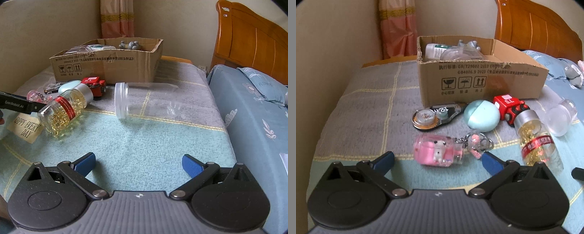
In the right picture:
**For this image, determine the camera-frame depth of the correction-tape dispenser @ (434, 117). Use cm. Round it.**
19 centimeters.

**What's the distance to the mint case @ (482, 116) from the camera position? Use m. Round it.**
0.17 meters, roughly.

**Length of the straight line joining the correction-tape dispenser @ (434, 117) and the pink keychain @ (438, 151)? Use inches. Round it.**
About 3 inches.

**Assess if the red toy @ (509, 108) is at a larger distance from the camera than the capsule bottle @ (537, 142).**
yep

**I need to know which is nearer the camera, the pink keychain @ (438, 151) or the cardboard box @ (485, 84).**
Closer: the pink keychain

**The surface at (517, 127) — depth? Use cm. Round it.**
The surface at (517, 127) sits about 16 centimeters away.

